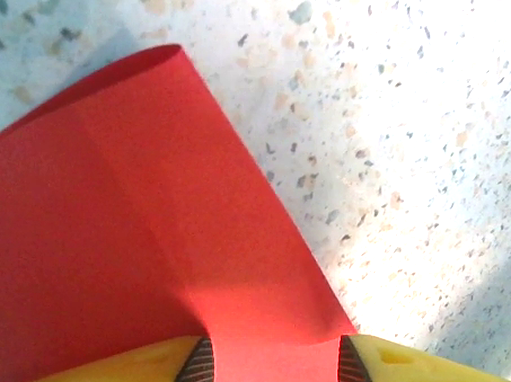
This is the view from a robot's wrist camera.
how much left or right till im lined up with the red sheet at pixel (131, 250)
0.023m left

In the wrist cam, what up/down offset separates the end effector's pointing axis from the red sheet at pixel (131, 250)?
0.031m up

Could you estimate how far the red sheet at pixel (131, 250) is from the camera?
About 0.073m

